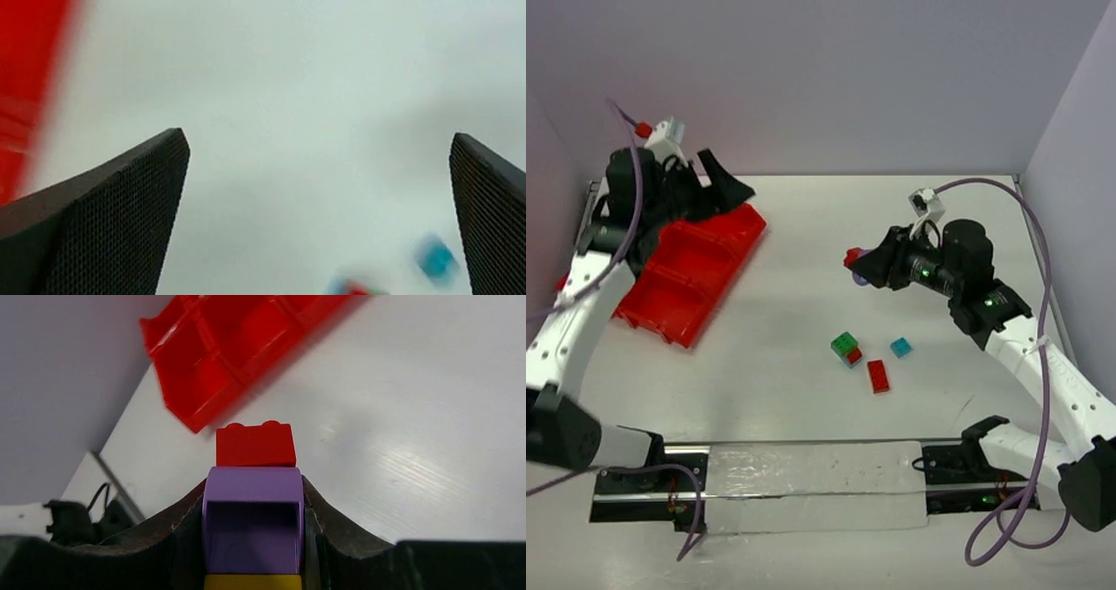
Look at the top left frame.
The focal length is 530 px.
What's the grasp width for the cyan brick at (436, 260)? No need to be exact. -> 37mm
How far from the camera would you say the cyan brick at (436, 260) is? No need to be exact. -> 555mm
